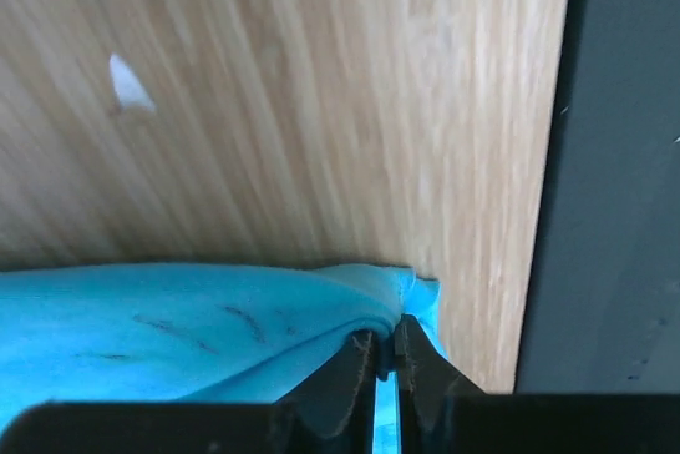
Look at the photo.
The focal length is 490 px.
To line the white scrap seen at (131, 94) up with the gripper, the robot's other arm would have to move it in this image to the right.
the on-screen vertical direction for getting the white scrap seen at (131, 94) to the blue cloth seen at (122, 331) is down
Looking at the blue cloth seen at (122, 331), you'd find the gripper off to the right in this shot.
